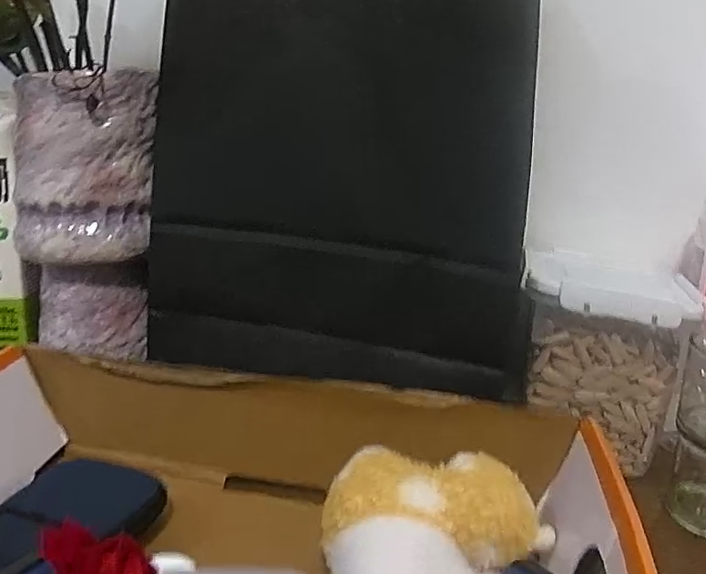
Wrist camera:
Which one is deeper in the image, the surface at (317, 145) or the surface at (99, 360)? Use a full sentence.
Measured from the camera, the farther of the surface at (99, 360) and the surface at (317, 145) is the surface at (317, 145).
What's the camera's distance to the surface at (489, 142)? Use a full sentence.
The distance between the camera and the surface at (489, 142) comes out to 391 mm.
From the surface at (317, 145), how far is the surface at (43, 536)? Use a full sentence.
The vector from the surface at (317, 145) to the surface at (43, 536) has a length of 289 mm.
